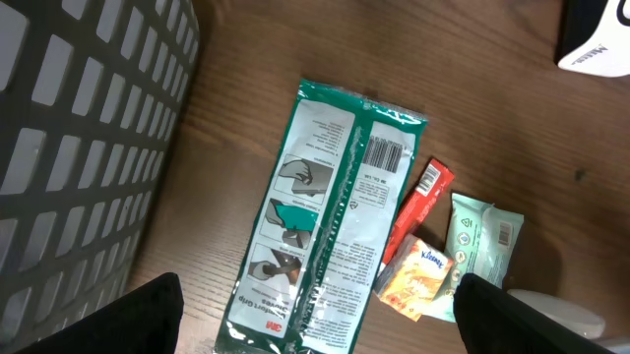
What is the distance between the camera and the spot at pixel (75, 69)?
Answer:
0.131 m
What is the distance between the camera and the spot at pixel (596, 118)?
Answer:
0.370 m
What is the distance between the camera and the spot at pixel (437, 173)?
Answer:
0.344 m
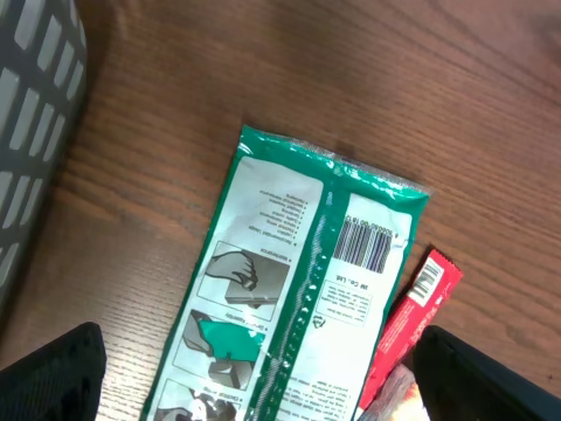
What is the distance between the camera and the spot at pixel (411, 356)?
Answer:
0.286 m
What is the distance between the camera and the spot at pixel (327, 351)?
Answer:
0.253 m
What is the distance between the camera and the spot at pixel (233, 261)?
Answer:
0.247 m
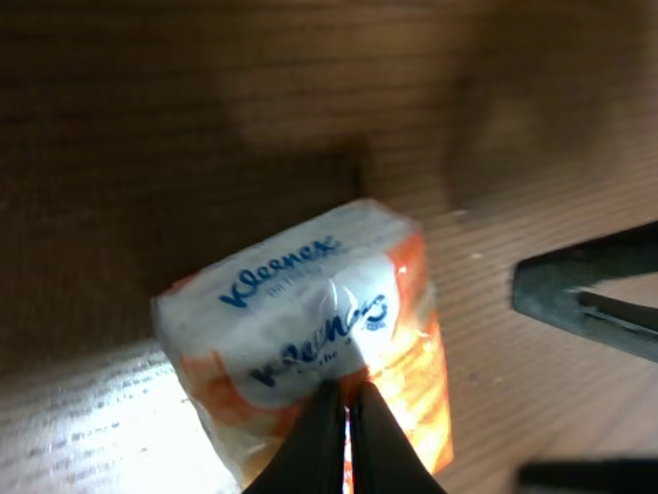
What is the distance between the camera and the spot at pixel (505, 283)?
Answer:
0.151 m
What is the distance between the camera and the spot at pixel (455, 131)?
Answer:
0.118 m
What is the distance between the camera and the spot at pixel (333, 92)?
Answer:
0.097 m
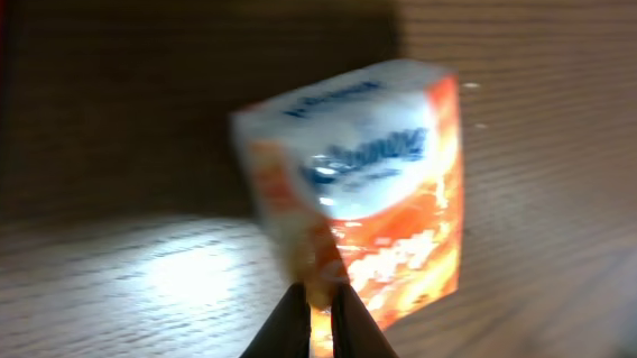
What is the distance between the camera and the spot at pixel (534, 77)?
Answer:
0.141 m
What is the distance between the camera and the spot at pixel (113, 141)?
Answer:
0.083 m
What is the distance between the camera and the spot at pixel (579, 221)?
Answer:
0.206 m
